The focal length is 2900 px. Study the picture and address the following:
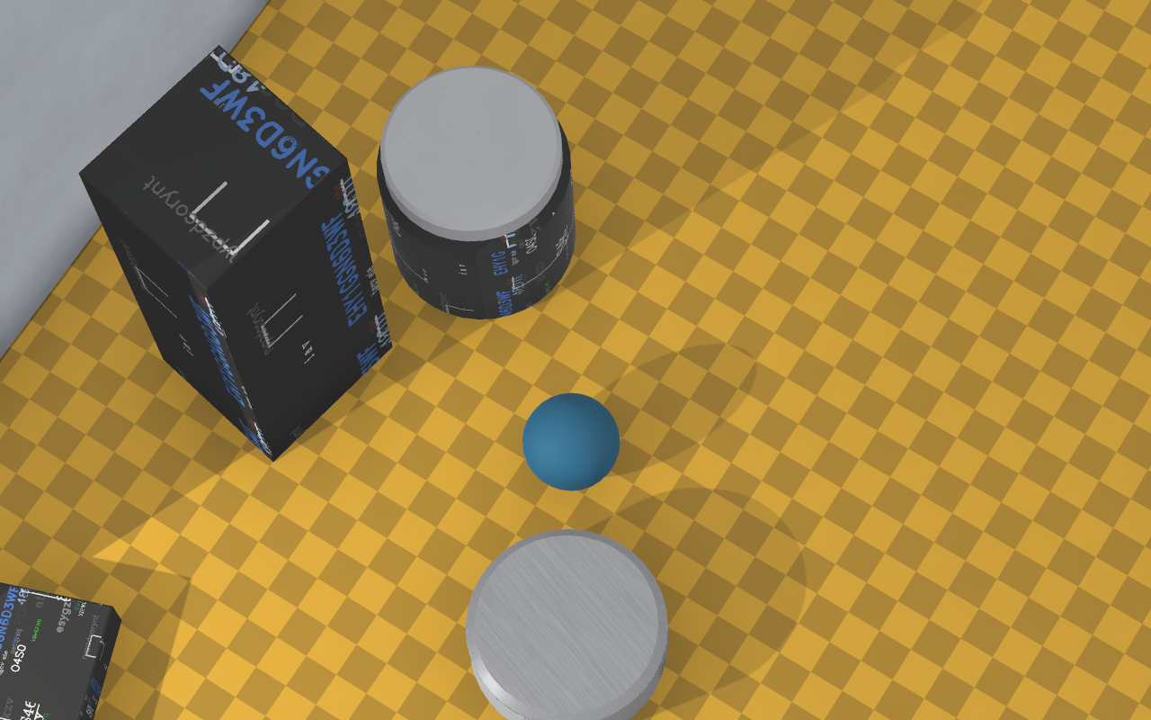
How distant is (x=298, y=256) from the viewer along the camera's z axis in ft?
3.74

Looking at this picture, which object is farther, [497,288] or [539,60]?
[539,60]

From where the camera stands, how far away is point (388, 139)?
1223mm

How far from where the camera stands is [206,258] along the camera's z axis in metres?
1.09

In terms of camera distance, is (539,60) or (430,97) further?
(539,60)

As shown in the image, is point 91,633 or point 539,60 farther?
point 539,60

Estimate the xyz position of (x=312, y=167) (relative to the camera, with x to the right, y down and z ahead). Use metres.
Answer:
(-0.100, -0.073, 1.107)

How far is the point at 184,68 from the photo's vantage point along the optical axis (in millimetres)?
1328

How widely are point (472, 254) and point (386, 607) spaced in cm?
15.9

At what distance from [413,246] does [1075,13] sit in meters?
0.34

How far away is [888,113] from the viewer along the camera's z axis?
133.1cm

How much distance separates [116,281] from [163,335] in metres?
0.08

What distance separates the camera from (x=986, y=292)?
4.260 ft

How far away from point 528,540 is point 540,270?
12.2 cm

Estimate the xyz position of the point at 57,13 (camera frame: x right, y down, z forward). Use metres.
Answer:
(-0.211, -0.141, 1.183)

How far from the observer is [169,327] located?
1218 mm

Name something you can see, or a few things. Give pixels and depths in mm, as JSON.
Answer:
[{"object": "ball", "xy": [571, 441], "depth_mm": 1235}, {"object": "can", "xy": [567, 629], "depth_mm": 1213}]

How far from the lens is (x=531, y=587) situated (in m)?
1.22
